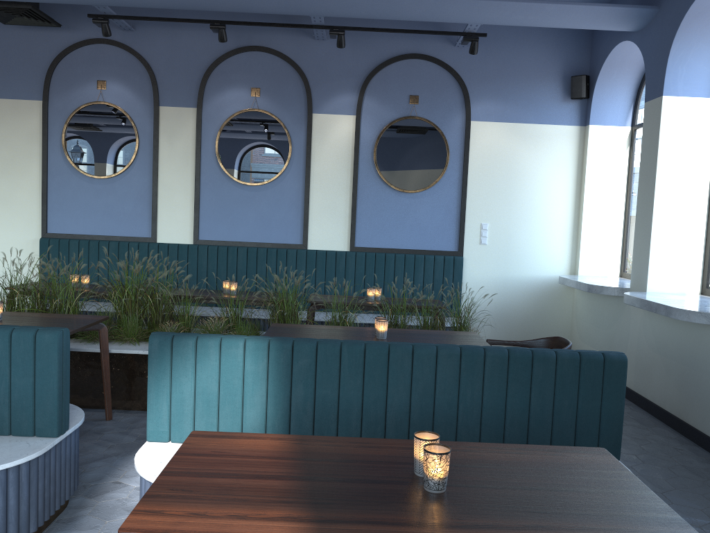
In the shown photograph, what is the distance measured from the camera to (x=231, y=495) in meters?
1.67

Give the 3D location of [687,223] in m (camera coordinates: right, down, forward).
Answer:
(2.87, -0.37, 5.31)

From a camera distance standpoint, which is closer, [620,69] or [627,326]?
[627,326]

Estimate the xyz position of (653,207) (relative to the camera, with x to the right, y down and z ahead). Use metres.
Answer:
(2.57, -0.51, 5.30)

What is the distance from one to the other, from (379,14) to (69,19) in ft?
11.9

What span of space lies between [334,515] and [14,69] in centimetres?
706

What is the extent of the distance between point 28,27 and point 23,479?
233 inches

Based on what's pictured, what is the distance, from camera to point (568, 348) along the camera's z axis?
3887 millimetres

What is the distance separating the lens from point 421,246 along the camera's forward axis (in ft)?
23.1

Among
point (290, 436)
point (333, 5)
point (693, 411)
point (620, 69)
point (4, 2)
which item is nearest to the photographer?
point (290, 436)

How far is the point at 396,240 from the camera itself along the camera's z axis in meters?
7.03

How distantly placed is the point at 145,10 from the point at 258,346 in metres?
5.47

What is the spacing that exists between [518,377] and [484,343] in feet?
3.84

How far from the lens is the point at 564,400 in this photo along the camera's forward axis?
2.82 metres

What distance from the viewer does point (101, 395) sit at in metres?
4.62

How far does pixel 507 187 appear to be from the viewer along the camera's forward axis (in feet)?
22.9

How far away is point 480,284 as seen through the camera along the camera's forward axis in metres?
7.07

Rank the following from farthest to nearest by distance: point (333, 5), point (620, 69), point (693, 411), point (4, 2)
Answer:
1. point (620, 69)
2. point (4, 2)
3. point (333, 5)
4. point (693, 411)

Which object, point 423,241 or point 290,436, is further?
point 423,241

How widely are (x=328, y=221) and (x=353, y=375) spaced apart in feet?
14.2

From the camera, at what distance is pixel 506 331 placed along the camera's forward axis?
7.12m

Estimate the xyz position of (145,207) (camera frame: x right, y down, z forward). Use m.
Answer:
(-2.38, -0.66, 6.98)

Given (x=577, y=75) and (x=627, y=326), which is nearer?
(x=627, y=326)
